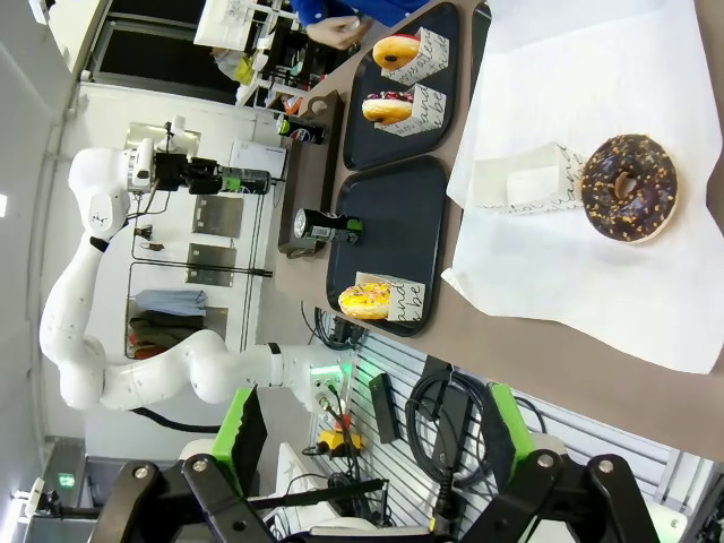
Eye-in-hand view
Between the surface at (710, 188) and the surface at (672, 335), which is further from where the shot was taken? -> surface at (672, 335)
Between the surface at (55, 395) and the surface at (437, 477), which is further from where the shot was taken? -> surface at (55, 395)
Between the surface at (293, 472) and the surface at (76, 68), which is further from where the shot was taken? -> surface at (76, 68)
